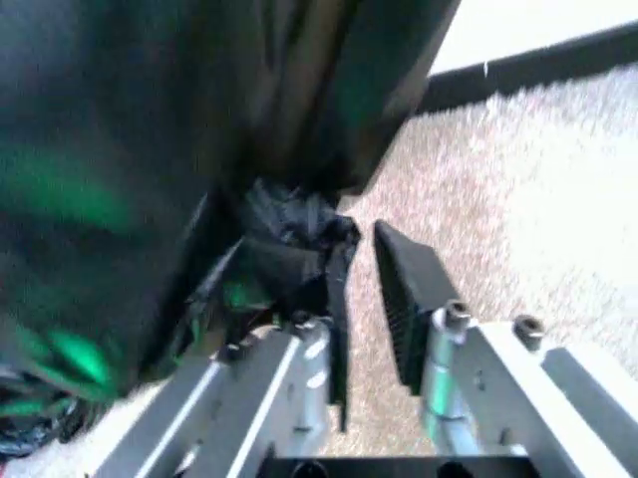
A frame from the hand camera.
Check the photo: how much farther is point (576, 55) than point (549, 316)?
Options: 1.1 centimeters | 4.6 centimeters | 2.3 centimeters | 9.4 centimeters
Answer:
9.4 centimeters
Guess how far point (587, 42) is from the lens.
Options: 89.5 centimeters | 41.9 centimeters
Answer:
41.9 centimeters
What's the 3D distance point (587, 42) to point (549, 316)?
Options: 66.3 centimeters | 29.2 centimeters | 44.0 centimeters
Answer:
29.2 centimeters
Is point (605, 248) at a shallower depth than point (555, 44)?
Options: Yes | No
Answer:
Yes
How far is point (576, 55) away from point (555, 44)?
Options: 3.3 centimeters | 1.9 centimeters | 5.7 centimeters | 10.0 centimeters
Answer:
3.3 centimeters
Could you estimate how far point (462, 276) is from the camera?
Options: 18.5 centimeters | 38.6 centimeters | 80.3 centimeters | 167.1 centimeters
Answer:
38.6 centimeters
